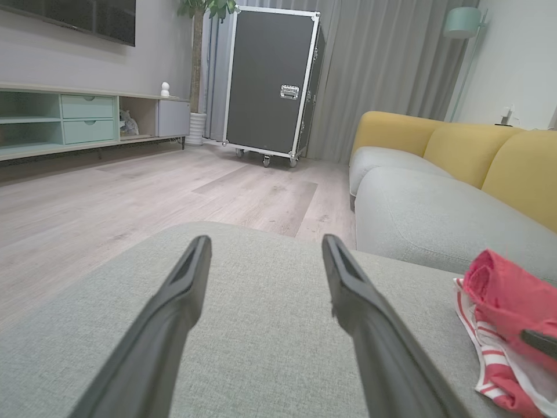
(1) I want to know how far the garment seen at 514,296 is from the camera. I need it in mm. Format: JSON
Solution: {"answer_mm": 261}
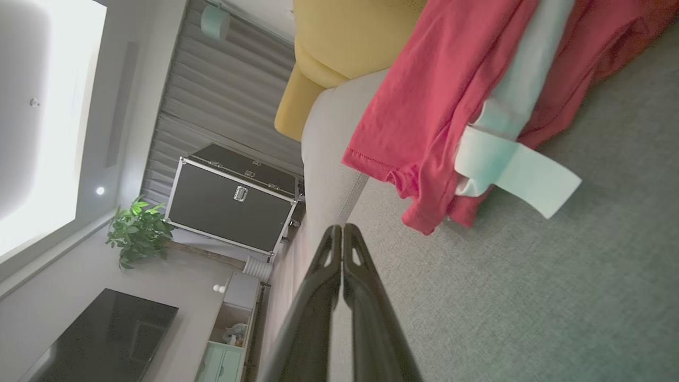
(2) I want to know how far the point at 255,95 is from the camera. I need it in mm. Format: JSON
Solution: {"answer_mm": 3304}
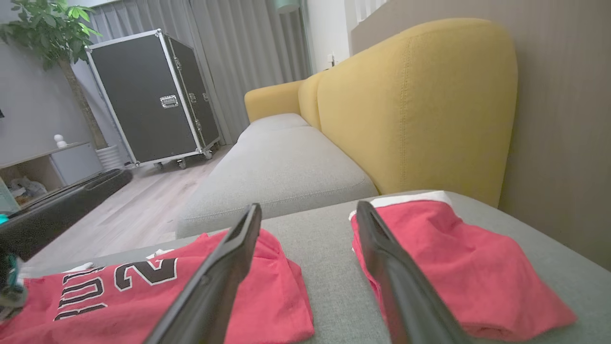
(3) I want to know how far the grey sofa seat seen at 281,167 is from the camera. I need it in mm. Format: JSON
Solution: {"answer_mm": 745}
